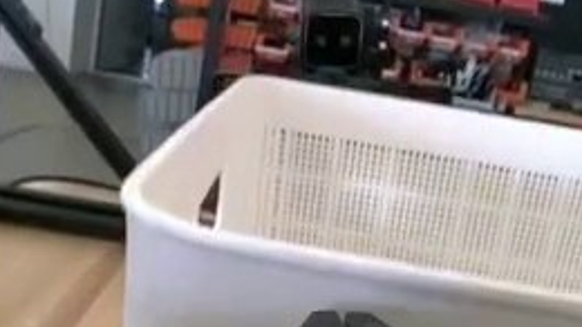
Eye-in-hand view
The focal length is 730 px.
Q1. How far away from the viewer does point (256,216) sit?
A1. Around 0.40 metres

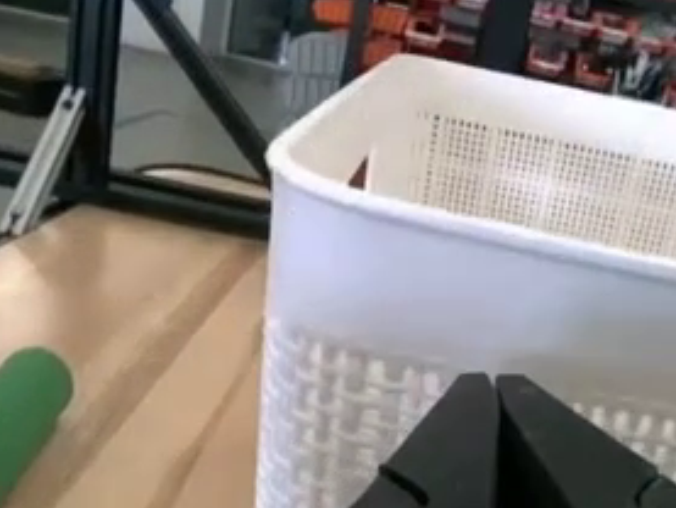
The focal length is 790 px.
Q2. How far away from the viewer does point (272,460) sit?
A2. Around 0.15 metres

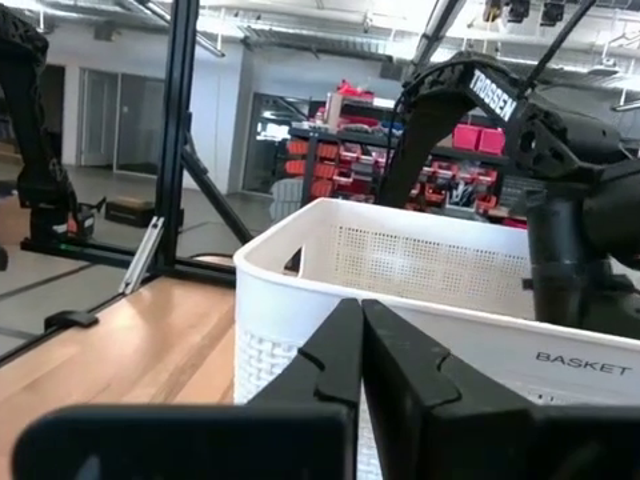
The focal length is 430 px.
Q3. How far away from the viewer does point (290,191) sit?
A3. Around 2.74 metres

